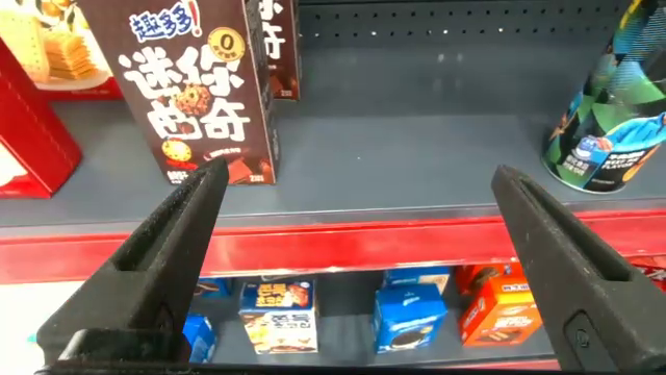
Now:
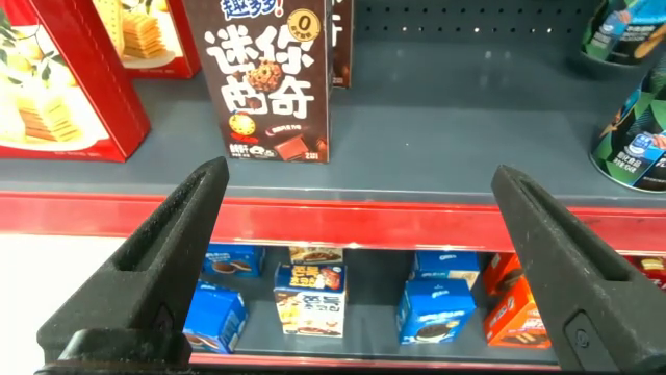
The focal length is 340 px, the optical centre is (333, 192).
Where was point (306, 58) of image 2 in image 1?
[235, 79]
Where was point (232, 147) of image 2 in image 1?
[170, 174]
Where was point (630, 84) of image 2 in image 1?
[574, 86]
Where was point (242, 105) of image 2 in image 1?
[174, 131]
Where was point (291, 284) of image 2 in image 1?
[258, 305]
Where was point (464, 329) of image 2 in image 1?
[439, 333]
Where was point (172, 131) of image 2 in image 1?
[106, 159]
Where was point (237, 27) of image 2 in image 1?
[154, 49]
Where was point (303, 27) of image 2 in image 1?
[226, 47]
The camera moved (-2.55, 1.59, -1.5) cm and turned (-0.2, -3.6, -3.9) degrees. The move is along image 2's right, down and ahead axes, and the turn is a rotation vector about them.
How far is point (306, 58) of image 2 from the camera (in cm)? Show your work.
Match in image 1: (235, 79)
Lens distortion: small
Corrected for the turn = (235, 79) rotated by (0.2, 3.6, 3.9) degrees = (265, 74)
Disparity in x = 265 - 306 = -41 px
Pixels from centre = 265 - 333 = -68 px
Depth = (focal length × move right - pixels from centre × move ahead) / disparity = (340 × (-2.55) - (-68) × (-1.5)) / (-41) = (-867 - 102) / (-41) = -969 / (-41) = 23.6 cm
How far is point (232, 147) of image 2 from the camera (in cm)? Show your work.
Match in image 1: (170, 174)
Lens distortion: small
Corrected for the turn = (170, 174) rotated by (0.2, 3.6, 3.9) degrees = (197, 163)
Disparity in x = 197 - 232 = -35 px
Pixels from centre = 197 - 333 = -136 px
Depth = (focal length × move right - pixels from centre × move ahead) / disparity = (340 × (-2.55) - (-136) × (-1.5)) / (-35) = (-867 - 204) / (-35) = -1071 / (-35) = 30.6 cm
